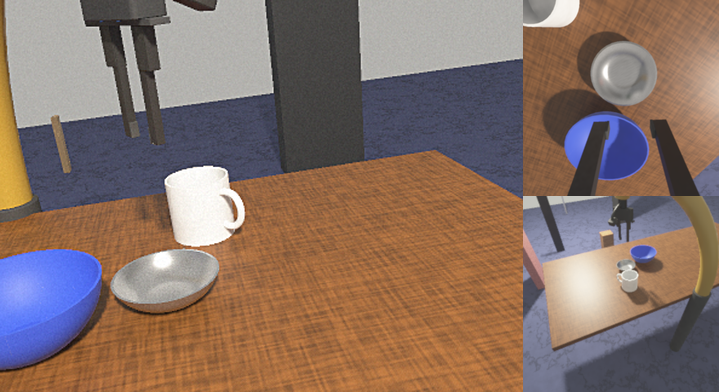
[request] What's the range from the camera to the bowl at (624, 73) (cm)?
[reply] 31.6 centimetres, roughly.
[request] How far is the mug at (543, 5) from me, looking through this camera (cm)?
[reply] The mug at (543, 5) sits about 27.4 centimetres away.
[request] Along the viewing direction, how far away is the spot at (603, 16) (cm)?
[reply] That's 28.0 centimetres.
[request] Determine whether the spot at (532, 187) or the spot at (687, 76) is closer to the camera.
[reply] The closer one is the spot at (687, 76).
[request] Which one is closer to the lens, the spot at (679, 93) or the spot at (628, 13), in this image?
[reply] The spot at (628, 13) is closer.
[request] Could you tell me how far apart the mug at (543, 5) and the bowl at (624, 73) really are (cm)?
[reply] Just about 18.3 centimetres.
[request] Not the pixel distance, the real one: how far is the spot at (628, 13) from the spot at (603, 16) (cm)?
[reply] The distance is about 4.6 centimetres.
[request] What's the camera's distance to the spot at (553, 169) (cm)?
[reply] 44.4 centimetres or so.
